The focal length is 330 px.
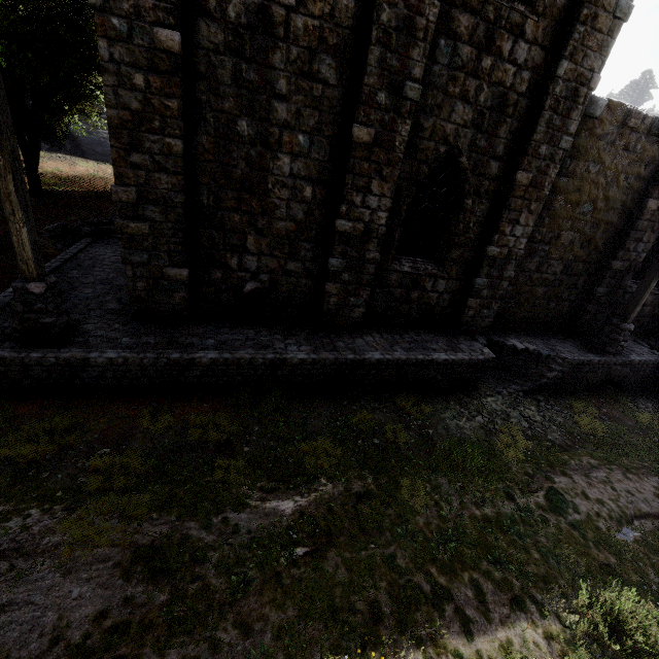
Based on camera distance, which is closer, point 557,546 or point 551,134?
point 557,546

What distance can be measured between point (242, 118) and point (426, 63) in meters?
4.18

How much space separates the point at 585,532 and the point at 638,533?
4.21 ft

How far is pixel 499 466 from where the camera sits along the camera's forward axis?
7324mm

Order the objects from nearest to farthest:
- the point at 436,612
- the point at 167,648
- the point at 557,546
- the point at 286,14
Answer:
1. the point at 167,648
2. the point at 436,612
3. the point at 557,546
4. the point at 286,14

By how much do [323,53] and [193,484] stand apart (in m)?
8.48

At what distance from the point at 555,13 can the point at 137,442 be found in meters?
12.6

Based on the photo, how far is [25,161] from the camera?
16.0m

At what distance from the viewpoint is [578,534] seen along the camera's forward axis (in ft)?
20.3

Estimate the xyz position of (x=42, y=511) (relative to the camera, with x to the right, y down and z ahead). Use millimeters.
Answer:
(-4046, 2564, 4648)

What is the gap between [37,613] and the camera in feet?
12.2

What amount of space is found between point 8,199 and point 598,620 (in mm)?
11288

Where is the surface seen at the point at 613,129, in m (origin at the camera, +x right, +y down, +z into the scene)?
(7.88, -5.56, 9.15)

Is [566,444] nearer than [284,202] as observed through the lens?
No

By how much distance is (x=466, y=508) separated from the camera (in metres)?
6.17

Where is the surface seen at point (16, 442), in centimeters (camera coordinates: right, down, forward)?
(-504, 182, 532)

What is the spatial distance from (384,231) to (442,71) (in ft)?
11.7

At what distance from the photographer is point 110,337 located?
738 cm

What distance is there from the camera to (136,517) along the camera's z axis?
4781 millimetres

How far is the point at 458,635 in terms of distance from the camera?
171 inches

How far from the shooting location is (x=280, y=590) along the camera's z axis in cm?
440

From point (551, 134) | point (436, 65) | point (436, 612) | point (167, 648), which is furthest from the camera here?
point (551, 134)

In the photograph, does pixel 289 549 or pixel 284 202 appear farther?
pixel 284 202
